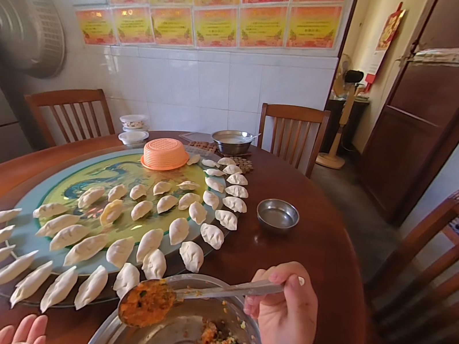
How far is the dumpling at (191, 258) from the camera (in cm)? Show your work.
Edge pixels: (191, 241), (191, 272)
Real span: about 6.4 cm
Apparent span = 272 - 241 = 31 px
Focal length: about 190 px
Distance = focal length * real span / apparent span = 190 * 6.4 / 31 = 39.2 cm
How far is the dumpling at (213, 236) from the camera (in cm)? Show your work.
Edge pixels: (200, 226), (223, 243)
Real span: about 6.4 cm
Apparent span = sqrt((223 - 200)^2 + (243 - 226)^2) = 29 px
Distance = focal length * real span / apparent span = 190 * 6.4 / 29 = 41.9 cm
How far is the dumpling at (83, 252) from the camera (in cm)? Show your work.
Edge pixels: (63, 264), (107, 235)
Real span: about 10.8 cm
Apparent span = sqrt((107 - 63)^2 + (264 - 235)^2) = 53 px
Distance = focal length * real span / apparent span = 190 * 10.8 / 53 = 38.7 cm
